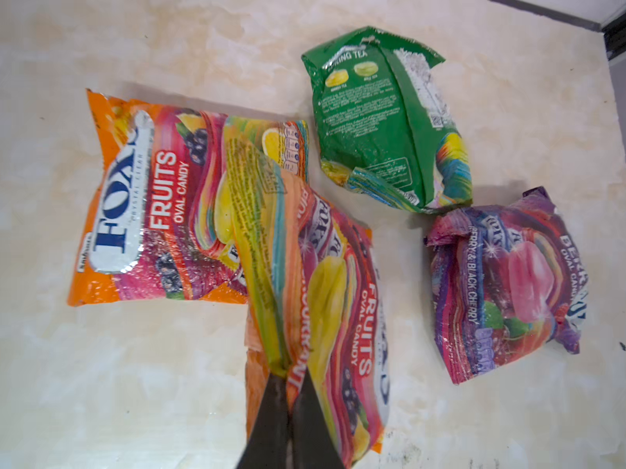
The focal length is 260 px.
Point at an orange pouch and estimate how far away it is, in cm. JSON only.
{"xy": [157, 248], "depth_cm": 15.8}
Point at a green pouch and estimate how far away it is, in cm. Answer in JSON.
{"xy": [391, 145], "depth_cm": 19.5}
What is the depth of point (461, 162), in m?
0.207
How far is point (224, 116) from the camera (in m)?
0.182
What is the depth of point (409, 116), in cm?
19.3
